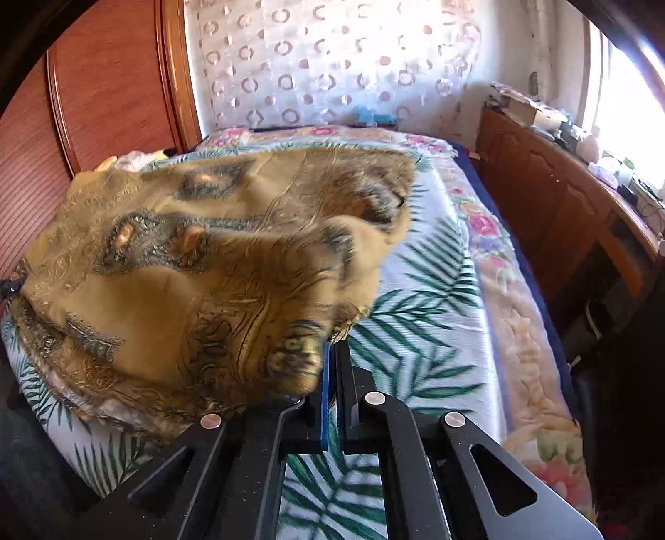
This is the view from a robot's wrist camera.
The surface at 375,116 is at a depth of 165.2 cm.
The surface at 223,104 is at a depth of 167.7 cm.
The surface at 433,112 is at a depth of 151.7 cm.
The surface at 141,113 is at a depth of 76.6 cm.
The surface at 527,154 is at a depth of 99.9 cm.
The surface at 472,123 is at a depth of 149.9 cm.
